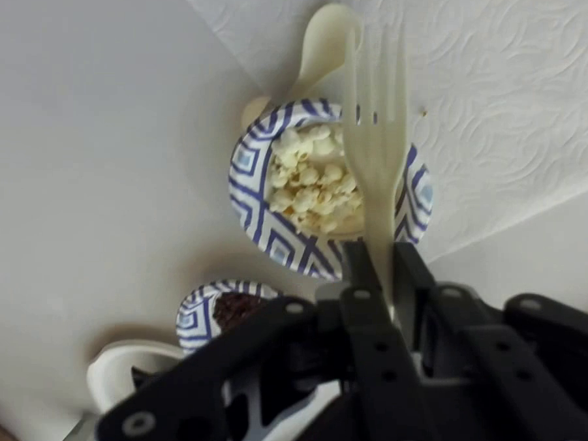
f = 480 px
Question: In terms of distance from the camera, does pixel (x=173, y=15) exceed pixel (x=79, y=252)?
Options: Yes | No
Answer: No

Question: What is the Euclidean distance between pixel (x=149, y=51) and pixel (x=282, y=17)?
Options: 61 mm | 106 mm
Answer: 106 mm

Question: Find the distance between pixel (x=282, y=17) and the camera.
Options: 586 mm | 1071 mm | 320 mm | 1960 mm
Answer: 320 mm

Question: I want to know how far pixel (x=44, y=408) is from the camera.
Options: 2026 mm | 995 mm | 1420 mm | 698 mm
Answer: 698 mm

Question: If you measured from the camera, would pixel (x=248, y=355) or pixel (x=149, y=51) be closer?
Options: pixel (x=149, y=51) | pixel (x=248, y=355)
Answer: pixel (x=248, y=355)

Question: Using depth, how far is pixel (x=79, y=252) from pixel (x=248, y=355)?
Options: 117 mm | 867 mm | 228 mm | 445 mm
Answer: 445 mm

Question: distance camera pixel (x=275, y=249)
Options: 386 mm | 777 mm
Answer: 386 mm

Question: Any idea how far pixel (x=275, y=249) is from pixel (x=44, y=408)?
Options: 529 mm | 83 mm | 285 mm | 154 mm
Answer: 529 mm

